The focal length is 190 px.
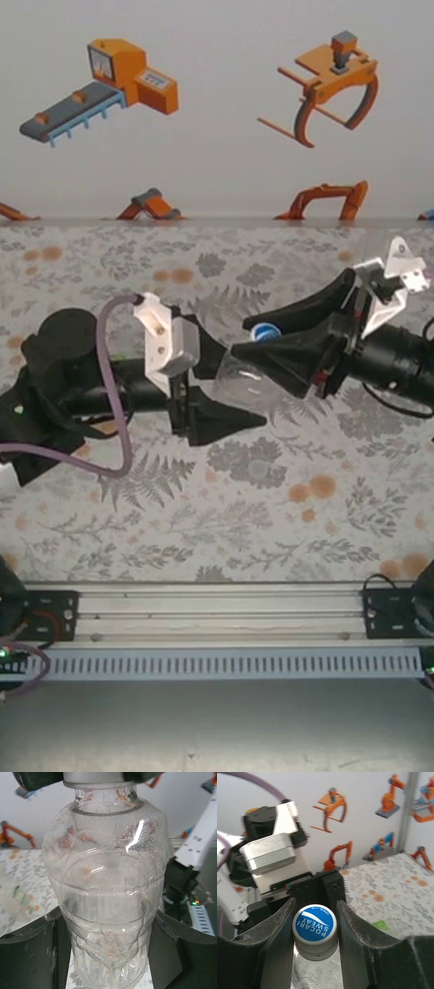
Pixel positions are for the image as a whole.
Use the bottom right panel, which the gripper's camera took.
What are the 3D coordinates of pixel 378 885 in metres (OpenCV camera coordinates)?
(0.226, 0.020, 0.802)

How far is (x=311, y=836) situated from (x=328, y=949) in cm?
74.5

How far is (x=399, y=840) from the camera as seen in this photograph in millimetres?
990

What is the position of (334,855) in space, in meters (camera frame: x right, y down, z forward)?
(0.044, -0.122, 0.925)

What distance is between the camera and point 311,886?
205 millimetres

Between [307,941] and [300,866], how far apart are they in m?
0.106

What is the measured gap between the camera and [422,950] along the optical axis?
0.112 feet

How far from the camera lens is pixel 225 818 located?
0.670 m

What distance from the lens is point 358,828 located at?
875 mm

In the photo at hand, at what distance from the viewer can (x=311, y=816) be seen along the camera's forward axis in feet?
2.517

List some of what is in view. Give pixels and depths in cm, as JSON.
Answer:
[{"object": "blue cap", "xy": [315, 925], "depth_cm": 11.8}]

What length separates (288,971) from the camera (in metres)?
0.106

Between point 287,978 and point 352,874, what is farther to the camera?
point 352,874

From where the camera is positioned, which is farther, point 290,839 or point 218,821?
point 218,821

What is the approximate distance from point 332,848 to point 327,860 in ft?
0.219

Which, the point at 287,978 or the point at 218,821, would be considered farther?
the point at 218,821

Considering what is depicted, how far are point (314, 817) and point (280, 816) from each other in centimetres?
63.5

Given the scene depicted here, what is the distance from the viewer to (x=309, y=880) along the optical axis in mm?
201
